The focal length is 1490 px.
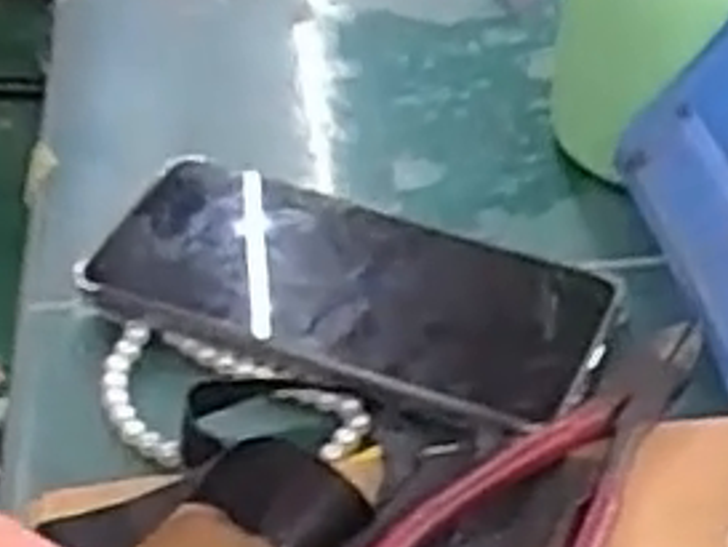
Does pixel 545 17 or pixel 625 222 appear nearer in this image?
pixel 625 222

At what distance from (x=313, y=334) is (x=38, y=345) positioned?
0.348ft

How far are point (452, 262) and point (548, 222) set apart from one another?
0.185 ft

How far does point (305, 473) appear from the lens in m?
0.397

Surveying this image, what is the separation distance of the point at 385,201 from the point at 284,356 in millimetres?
92

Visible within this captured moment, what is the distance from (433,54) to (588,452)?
0.236 metres

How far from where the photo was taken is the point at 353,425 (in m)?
0.445

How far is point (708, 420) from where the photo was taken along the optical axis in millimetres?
431

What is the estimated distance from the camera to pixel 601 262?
1.664ft

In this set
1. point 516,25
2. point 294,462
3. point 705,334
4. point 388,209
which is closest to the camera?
point 294,462

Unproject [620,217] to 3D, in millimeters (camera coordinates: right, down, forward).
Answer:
(90, -20, 526)

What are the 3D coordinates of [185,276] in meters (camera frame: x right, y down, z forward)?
(-0.057, 0.001, 0.478)

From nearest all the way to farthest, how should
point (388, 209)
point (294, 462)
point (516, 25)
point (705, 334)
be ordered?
point (294, 462), point (705, 334), point (388, 209), point (516, 25)

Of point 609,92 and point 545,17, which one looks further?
point 545,17

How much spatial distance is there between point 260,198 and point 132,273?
5.4 centimetres

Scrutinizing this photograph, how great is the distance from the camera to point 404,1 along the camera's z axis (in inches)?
25.39

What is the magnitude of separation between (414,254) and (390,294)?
0.021 meters

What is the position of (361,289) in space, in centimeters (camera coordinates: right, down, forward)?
(-0.1, 0.5, 47.6)

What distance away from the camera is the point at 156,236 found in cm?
49.5

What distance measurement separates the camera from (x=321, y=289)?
47.6 centimetres

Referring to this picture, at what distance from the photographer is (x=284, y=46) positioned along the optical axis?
621 millimetres

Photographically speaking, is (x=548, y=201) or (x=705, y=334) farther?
(x=548, y=201)

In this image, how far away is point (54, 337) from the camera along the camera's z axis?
50.6cm
